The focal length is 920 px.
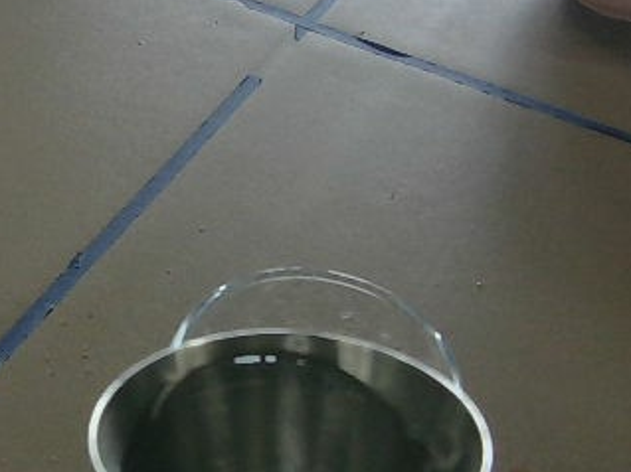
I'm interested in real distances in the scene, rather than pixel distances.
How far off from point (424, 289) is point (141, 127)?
192mm

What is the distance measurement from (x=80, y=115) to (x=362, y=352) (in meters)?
0.370

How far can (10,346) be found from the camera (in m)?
0.421

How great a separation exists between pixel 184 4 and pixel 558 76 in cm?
25.4

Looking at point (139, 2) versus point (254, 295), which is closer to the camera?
point (254, 295)

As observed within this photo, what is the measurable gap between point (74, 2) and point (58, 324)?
279 millimetres

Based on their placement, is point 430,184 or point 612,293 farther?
point 430,184

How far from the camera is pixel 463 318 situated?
47.0 centimetres

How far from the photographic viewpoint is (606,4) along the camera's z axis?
64.3cm

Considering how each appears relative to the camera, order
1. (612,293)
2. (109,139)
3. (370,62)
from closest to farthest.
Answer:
(612,293)
(109,139)
(370,62)

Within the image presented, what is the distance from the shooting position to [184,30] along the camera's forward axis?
61.1 cm

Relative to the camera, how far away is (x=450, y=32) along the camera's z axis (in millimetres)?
643

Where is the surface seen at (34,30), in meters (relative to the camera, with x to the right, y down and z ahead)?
(-0.186, -0.137, 0.593)

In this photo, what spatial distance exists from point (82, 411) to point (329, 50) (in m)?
0.313

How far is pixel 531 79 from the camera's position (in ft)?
2.018

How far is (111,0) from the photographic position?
0.625 meters

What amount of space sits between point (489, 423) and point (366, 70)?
264 mm

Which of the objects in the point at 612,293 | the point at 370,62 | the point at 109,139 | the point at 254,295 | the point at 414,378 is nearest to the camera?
the point at 414,378

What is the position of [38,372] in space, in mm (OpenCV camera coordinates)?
(-127, 63, 413)

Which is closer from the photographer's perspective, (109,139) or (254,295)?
(254,295)

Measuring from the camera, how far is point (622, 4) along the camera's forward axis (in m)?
0.635

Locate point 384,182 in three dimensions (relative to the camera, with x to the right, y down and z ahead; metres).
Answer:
(0.039, -0.030, 0.532)

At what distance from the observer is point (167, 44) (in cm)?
59.9
